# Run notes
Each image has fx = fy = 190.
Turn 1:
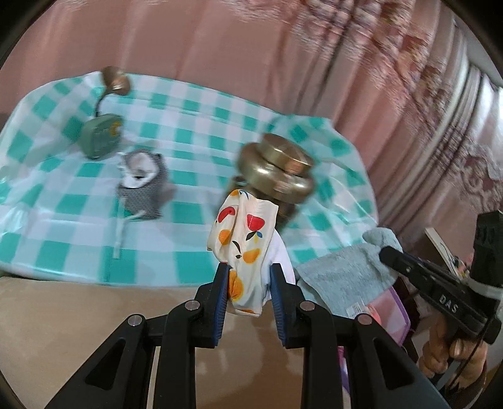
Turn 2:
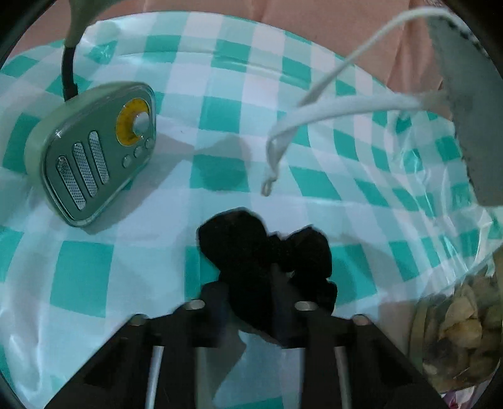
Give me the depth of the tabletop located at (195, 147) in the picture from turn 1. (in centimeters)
The distance from the camera to the tabletop located at (195, 147) in the picture from turn 1 is 53.8 cm.
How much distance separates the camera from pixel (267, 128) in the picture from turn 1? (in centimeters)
Relative to the camera, pixel (267, 128) in the picture from turn 1 sits at a depth of 68.8 cm.
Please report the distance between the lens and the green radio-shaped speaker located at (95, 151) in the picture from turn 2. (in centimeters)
Looking through the camera, the green radio-shaped speaker located at (95, 151) in the picture from turn 2 is about 9.6 cm away.
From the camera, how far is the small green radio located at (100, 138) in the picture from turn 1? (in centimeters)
The small green radio located at (100, 138) in the picture from turn 1 lies at roughly 31.1 cm from the camera.
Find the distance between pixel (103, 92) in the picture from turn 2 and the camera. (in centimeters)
The estimated depth of pixel (103, 92) in the picture from turn 2 from the camera is 8.3 cm.
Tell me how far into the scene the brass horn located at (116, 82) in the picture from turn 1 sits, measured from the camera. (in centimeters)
The distance between the lens and the brass horn located at (116, 82) in the picture from turn 1 is 26.3 cm.
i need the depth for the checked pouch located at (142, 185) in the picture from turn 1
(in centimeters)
The depth of the checked pouch located at (142, 185) in the picture from turn 1 is 27.3 cm.
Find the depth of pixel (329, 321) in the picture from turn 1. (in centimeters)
The camera sees pixel (329, 321) in the picture from turn 1 at a depth of 6.5 cm.
